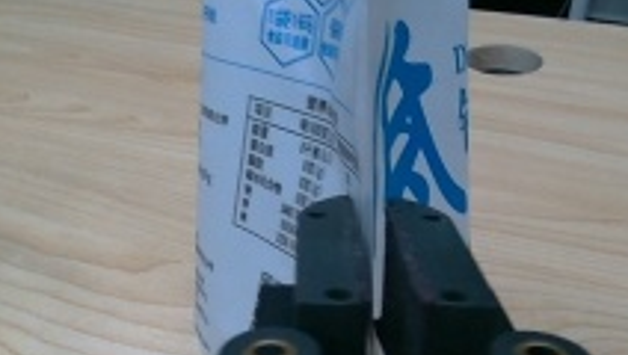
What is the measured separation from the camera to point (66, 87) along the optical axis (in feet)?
1.355

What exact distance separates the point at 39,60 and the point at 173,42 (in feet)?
0.302

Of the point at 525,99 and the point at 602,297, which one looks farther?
the point at 525,99

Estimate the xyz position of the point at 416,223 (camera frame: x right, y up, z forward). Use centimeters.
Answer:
(1.5, -0.7, 9.7)

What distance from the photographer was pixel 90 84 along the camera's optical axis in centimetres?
41.7

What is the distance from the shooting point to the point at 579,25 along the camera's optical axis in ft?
1.488

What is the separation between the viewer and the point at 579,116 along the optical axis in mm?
343

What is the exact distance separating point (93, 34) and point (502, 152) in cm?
32.7

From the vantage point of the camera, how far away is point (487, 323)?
74 mm

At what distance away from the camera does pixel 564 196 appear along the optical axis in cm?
28.2

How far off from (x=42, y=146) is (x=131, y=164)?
0.194 ft

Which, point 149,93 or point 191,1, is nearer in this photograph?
point 149,93

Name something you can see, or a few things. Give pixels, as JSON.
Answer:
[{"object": "bag", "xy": [339, 99]}]

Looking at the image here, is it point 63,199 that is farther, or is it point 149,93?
point 149,93

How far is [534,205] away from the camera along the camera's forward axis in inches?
10.94

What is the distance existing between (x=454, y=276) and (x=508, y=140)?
26.0cm

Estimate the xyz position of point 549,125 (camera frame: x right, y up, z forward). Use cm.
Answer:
(12.2, 2.6, 33.7)

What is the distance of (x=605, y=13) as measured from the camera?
1.526m
